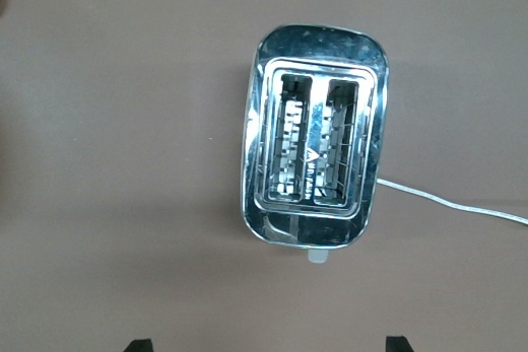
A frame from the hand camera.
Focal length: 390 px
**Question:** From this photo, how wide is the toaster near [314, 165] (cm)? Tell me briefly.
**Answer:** Edge to edge, the toaster near [314, 165] spans 15.3 cm.

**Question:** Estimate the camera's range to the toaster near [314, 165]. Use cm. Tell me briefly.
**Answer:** From where the picture was taken, the toaster near [314, 165] is about 44.0 cm away.

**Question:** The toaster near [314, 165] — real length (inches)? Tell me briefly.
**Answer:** The overall length of the toaster near [314, 165] works out to 9.6 in.

